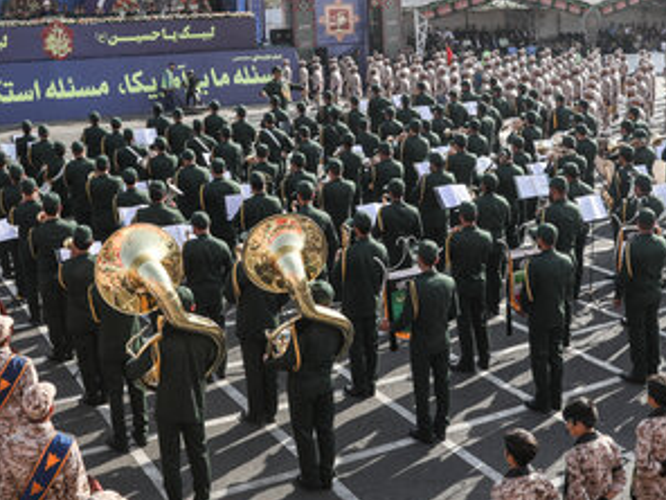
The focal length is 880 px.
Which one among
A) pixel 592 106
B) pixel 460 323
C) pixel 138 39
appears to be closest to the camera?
pixel 460 323

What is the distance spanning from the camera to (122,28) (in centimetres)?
3048

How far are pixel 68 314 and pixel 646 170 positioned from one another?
8.73 metres

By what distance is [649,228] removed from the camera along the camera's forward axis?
8849 mm

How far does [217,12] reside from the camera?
113 feet

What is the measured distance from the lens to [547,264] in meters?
8.44

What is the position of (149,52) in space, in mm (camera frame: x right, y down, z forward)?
(-6529, -7030, 31111)

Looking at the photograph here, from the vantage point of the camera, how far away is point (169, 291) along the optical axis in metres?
6.54

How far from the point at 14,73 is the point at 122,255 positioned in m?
24.5

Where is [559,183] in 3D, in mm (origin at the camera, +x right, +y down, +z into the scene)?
(2640, -780, 10199)

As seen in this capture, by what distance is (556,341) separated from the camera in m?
8.55

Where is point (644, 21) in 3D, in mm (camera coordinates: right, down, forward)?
(18112, -13276, 50040)

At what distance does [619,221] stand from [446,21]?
38392mm

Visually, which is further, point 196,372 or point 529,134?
point 529,134

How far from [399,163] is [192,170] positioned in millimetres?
3309

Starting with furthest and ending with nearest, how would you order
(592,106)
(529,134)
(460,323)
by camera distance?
(592,106) > (529,134) > (460,323)

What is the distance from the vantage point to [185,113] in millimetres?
30383

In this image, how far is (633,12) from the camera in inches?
1958

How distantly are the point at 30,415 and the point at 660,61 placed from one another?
42.3m

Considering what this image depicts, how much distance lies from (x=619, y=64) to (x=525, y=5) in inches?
567

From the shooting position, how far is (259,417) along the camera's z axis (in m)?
8.83

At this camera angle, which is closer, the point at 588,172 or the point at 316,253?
the point at 316,253
